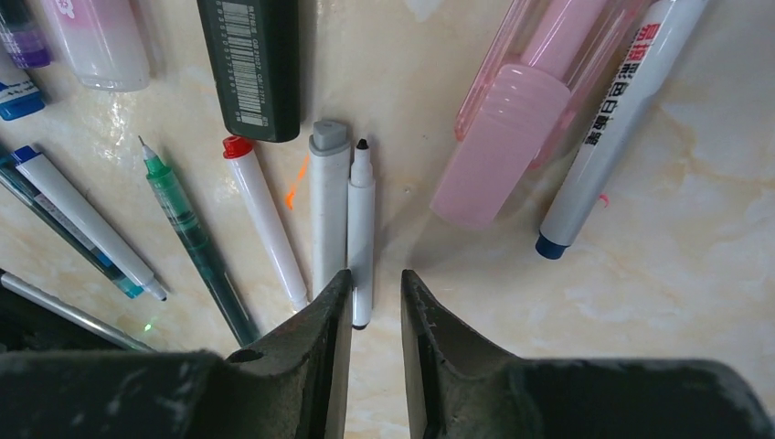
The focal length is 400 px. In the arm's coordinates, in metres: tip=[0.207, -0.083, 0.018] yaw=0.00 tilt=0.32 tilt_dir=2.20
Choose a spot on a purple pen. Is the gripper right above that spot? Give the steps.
Purple pen: at (20, 32)
Spot straight below the gripper: (378, 271)
Offset right in the picture ≈ -0.113 m
Offset up in the picture ≈ 0.079 m
Picture right, in the arm's axes = (cos(yaw), sin(yaw)) = (cos(0.00), sin(0.00)) = (1.000, 0.000)
Picture up, in the arm's axes = (-sin(yaw), cos(yaw)) = (0.000, 1.000)
Move = offset right × picture right + offset up × picture up = -0.113 × (1.000, 0.000) + 0.079 × (0.000, 1.000) = (-0.113, 0.079) m
Target = tip + move = (0.207, -0.083) + (-0.113, 0.079) = (0.094, -0.004) m
Distance to move = √((-0.113)² + 0.079²) = 0.138 m
Lined up (within 0.02 m)? 0.138 ≥ 0.02, so no
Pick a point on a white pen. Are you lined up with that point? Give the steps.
White pen: at (362, 173)
Spot straight below the gripper: (378, 271)
Offset right in the picture ≈ -0.005 m
Offset up in the picture ≈ 0.042 m
Picture right, in the arm's axes = (cos(yaw), sin(yaw)) = (cos(0.00), sin(0.00)) = (1.000, 0.000)
Picture up, in the arm's axes = (-sin(yaw), cos(yaw)) = (0.000, 1.000)
Move = offset right × picture right + offset up × picture up = -0.005 × (1.000, 0.000) + 0.042 × (0.000, 1.000) = (-0.005, 0.042) m
Target = tip + move = (0.207, -0.083) + (-0.005, 0.042) = (0.202, -0.041) m
Distance to move = √((-0.005)² + 0.042²) = 0.042 m
Lined up (within 0.02 m)? 0.042 ≥ 0.02, so no
